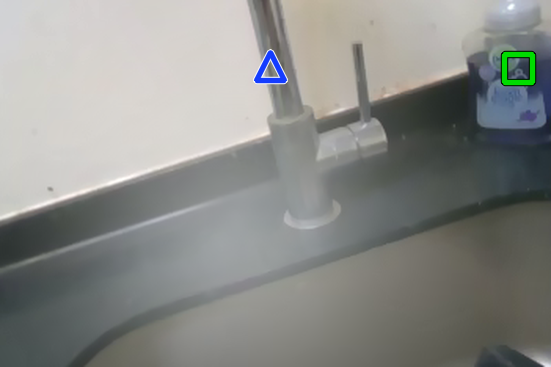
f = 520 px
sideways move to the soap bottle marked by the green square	Right 0.232 m
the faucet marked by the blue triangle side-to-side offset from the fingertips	Right 0.031 m
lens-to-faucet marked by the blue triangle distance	0.373 m
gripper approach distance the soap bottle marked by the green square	0.337 m
